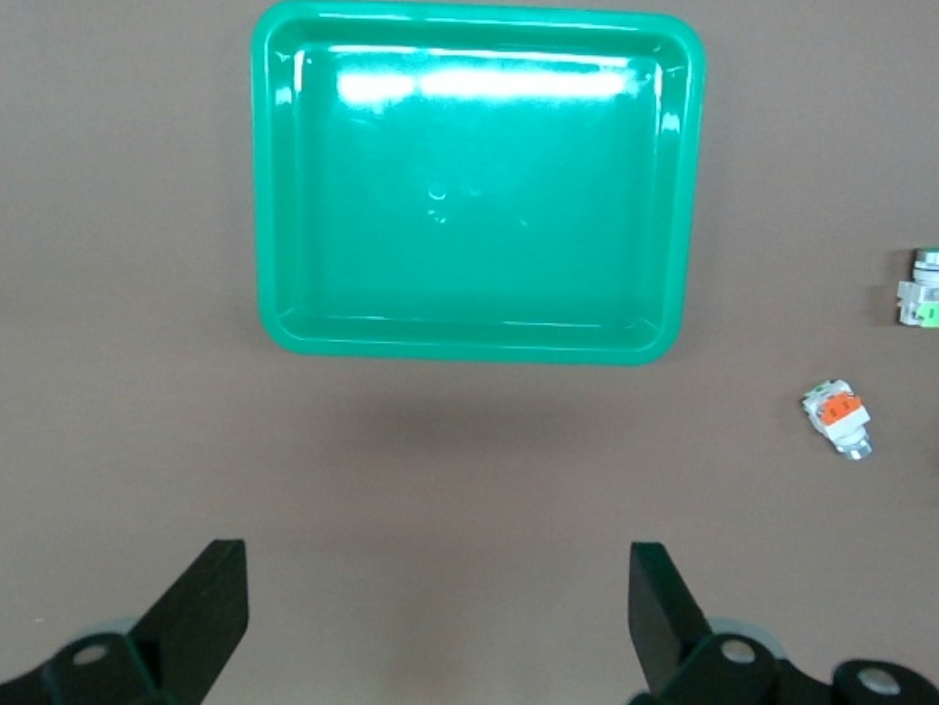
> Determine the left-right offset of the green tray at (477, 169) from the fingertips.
0.7 centimetres to the right, more or less.
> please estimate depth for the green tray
The green tray sits about 51.3 centimetres away.
